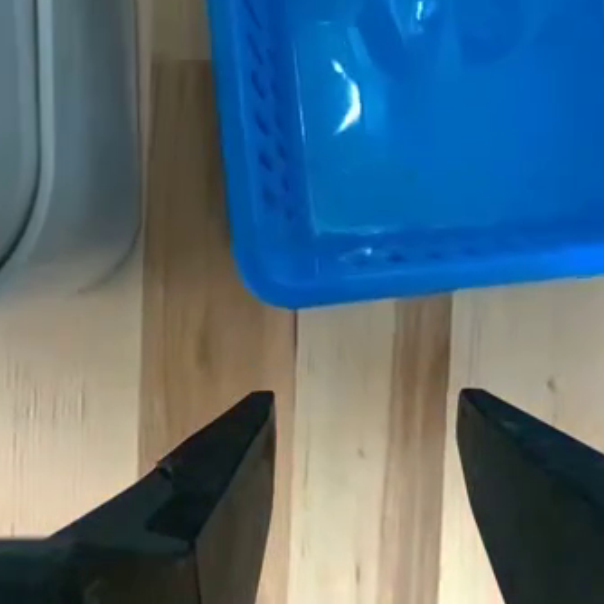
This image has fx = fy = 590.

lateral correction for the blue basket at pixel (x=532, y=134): right
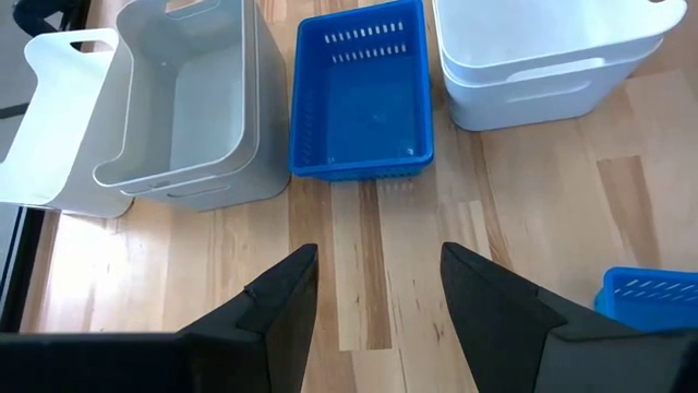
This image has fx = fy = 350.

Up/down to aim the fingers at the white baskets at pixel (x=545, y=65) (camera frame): up
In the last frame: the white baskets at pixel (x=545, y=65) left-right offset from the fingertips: right 11.3 centimetres
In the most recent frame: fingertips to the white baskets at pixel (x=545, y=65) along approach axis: 14.2 centimetres
